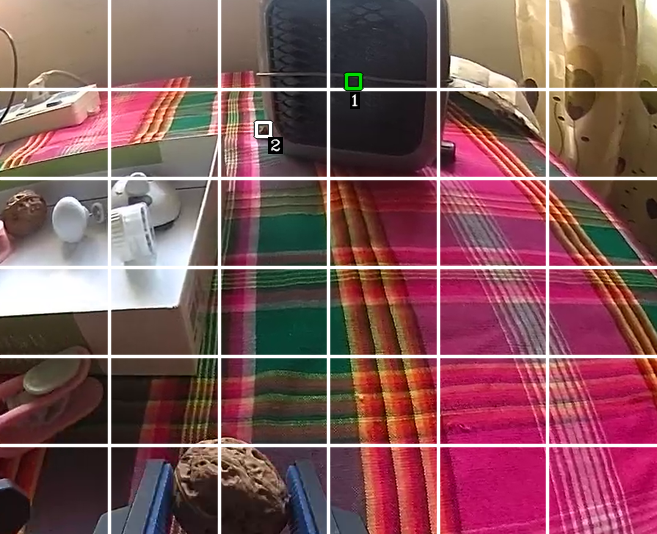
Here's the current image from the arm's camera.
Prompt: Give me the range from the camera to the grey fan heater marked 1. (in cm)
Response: about 25.0 cm

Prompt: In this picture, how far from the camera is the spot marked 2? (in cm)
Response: about 34.1 cm

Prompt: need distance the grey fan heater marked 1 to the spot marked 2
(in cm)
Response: about 11.2 cm

